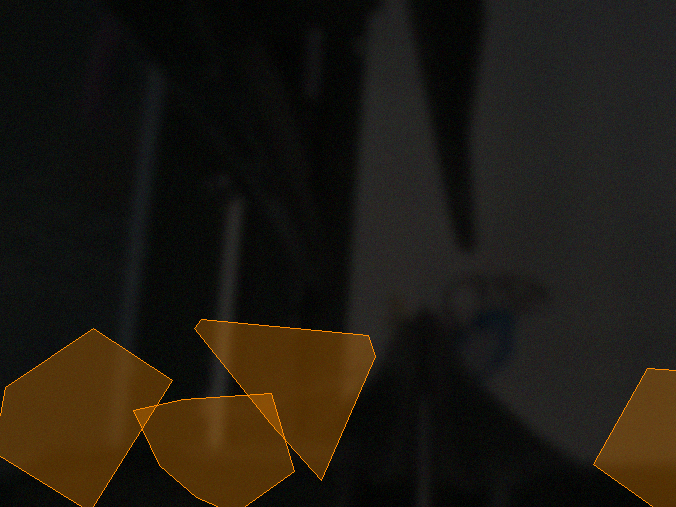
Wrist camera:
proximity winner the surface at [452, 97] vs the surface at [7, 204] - the surface at [452, 97]
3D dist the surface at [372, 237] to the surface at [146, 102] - 20.2 cm
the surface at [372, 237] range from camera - 46.2 cm
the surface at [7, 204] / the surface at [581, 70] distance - 45.7 cm
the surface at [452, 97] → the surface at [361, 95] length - 36.0 cm
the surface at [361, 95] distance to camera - 48.8 cm
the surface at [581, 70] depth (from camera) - 46.8 cm
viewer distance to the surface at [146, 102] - 48.6 cm
